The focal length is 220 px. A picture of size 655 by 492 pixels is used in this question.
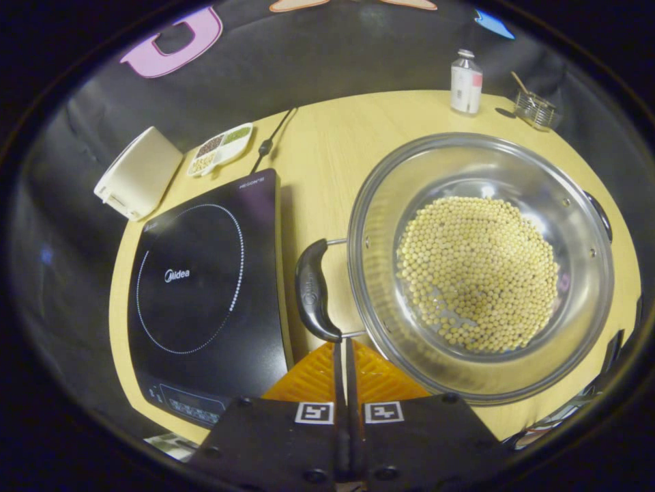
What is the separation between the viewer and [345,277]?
8.88 inches

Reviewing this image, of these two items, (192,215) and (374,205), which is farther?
(192,215)

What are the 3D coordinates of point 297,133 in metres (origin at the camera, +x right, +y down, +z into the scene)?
(-0.061, -0.251, 0.378)

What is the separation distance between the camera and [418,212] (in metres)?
0.231

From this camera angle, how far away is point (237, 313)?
0.576 ft

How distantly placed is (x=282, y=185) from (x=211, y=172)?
0.648 ft

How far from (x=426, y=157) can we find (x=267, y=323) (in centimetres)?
23.4

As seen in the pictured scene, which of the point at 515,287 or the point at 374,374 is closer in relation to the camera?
the point at 374,374

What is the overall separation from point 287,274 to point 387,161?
6.74 inches

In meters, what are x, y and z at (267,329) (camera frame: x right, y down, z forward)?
(-0.051, 0.077, 0.165)

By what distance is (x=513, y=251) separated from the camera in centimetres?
18.0

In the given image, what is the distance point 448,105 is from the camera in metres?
0.338

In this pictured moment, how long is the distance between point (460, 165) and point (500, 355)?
238 mm

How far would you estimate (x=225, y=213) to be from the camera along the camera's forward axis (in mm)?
234

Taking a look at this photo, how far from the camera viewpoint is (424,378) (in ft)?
0.369

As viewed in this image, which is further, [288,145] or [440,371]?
[288,145]

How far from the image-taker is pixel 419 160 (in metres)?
0.194

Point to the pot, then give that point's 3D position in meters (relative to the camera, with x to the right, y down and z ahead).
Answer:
(372, 206), at (0.039, -0.039, 0.183)
